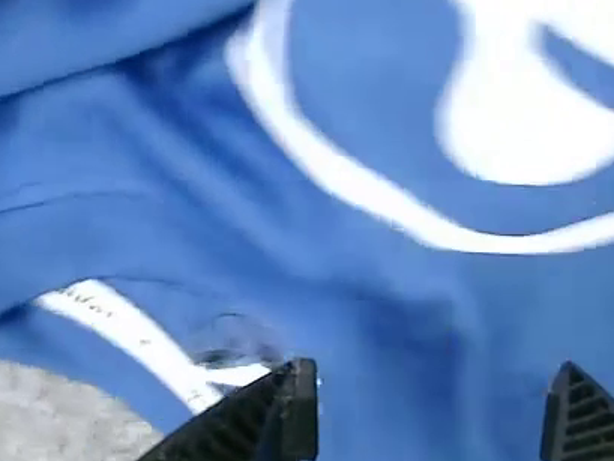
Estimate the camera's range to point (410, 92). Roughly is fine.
14 centimetres or so.

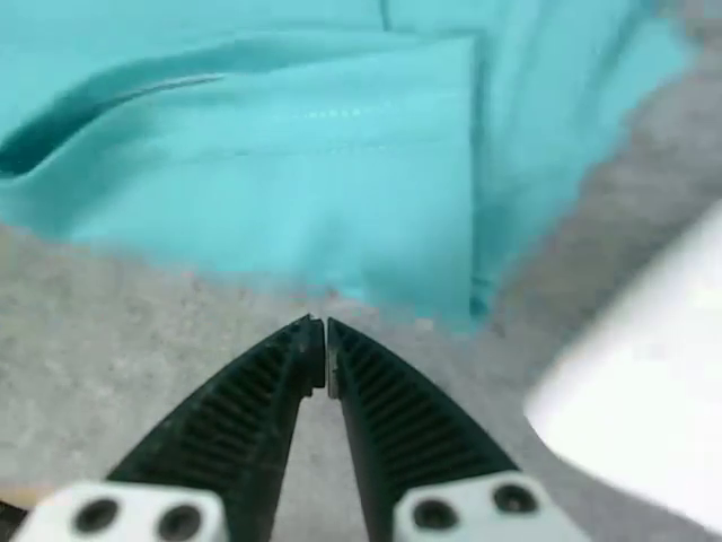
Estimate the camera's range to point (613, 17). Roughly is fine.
11 centimetres or so.

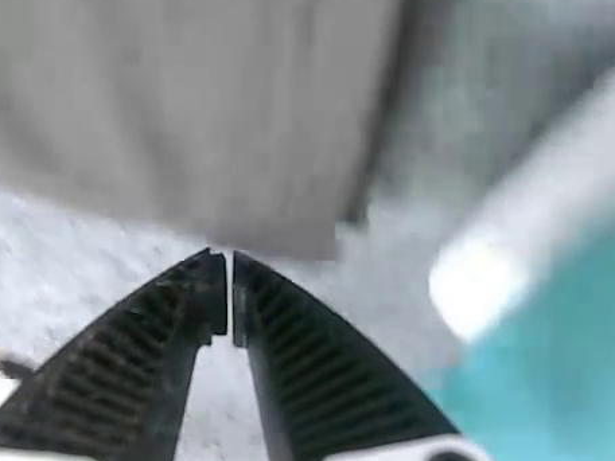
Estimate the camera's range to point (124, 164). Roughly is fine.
15 centimetres or so.

